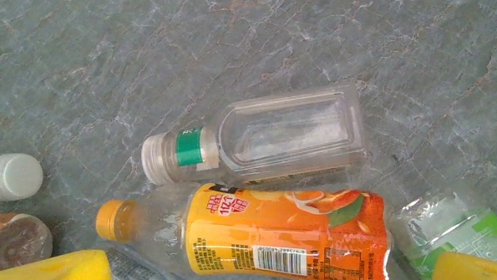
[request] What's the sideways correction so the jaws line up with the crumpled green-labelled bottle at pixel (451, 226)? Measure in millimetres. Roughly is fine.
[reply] 103 right
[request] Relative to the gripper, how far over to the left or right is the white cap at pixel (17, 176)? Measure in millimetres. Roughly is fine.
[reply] 215 left
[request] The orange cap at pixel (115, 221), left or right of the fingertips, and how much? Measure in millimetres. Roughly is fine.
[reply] 113 left
